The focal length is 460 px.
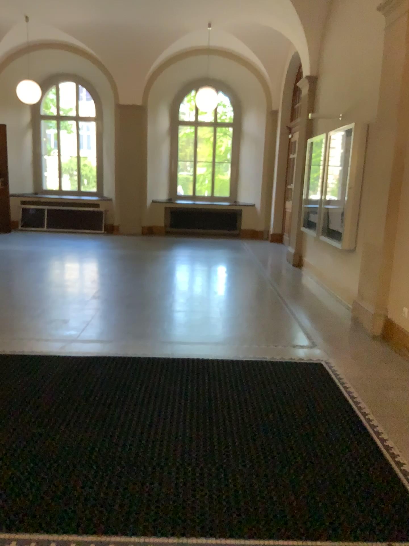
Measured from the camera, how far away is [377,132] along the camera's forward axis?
4656mm

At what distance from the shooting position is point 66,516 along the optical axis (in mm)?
2027

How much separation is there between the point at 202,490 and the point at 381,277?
2979 millimetres

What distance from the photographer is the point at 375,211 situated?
182 inches

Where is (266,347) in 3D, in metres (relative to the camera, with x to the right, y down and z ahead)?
(0.57, 0.73, 4.16)

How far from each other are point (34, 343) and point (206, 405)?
1839 mm

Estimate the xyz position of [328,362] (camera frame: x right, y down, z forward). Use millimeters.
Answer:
(1049, 806, 3865)

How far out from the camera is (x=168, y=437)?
267cm

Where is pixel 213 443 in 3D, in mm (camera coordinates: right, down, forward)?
(53, 1007, 2615)

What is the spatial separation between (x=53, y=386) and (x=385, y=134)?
374cm

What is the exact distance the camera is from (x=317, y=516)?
2.08 metres

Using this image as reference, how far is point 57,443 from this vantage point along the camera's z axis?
2.56 m

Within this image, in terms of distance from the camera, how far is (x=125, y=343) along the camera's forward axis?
4148 millimetres

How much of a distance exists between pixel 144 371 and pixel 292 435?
4.29 ft

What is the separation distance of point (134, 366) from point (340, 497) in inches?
75.3

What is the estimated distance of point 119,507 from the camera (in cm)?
208

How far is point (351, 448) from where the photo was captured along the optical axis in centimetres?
263

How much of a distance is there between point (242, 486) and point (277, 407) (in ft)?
2.87
